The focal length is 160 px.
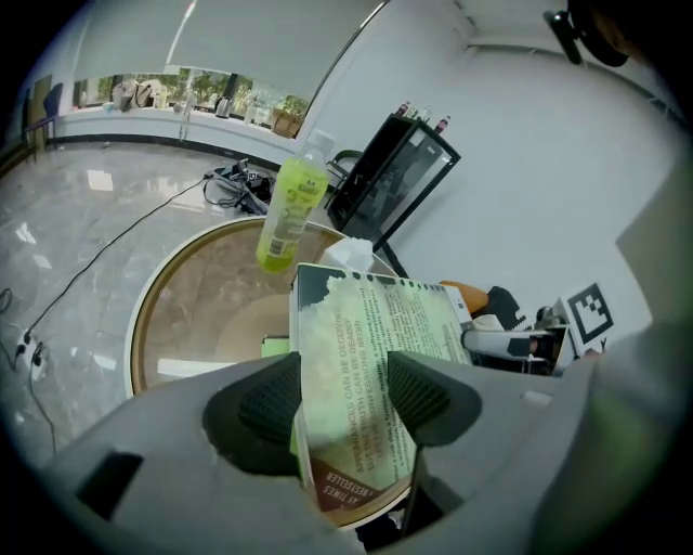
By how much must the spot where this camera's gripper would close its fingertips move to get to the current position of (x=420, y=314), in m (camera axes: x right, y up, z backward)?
(0.055, 0.018, -0.018)

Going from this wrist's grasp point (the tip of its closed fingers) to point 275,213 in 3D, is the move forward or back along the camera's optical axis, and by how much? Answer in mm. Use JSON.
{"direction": "forward", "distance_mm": 88}

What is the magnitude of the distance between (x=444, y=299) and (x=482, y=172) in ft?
4.754

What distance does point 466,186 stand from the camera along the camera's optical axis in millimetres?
1028

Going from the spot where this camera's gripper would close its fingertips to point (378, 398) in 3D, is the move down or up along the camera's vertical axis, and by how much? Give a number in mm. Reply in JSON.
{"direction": "down", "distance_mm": 29}

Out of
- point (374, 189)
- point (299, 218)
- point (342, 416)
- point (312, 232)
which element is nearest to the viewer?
point (342, 416)

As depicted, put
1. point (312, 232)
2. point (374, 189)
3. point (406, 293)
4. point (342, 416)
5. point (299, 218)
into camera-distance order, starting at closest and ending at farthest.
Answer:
point (342, 416) → point (406, 293) → point (299, 218) → point (312, 232) → point (374, 189)

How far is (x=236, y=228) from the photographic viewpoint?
28.8cm

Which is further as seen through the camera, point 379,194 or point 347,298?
point 379,194

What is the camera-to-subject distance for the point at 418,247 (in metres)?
1.361

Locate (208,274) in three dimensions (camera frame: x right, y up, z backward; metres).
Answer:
(-0.217, -0.002, -0.214)

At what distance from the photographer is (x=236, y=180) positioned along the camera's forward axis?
91.8 centimetres

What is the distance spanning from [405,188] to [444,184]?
46.4 centimetres

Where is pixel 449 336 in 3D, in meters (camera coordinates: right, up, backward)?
(0.108, -0.066, -0.147)

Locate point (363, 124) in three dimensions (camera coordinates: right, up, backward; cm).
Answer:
(19.5, 166.3, -144.3)

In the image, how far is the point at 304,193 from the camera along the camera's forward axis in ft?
0.589

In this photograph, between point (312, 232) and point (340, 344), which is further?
point (312, 232)

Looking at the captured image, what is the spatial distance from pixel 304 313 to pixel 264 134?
6.774ft

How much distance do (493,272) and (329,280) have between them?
3.966 feet

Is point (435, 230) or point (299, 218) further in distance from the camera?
point (435, 230)

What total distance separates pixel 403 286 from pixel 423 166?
47.49 inches

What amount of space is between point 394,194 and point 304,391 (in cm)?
127.0

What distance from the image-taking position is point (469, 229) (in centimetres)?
100.5

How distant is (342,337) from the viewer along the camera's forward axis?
0.100 m

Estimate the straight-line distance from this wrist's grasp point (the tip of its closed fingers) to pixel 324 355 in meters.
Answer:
0.028

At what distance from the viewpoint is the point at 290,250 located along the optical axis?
248 mm

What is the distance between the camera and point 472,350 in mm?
153
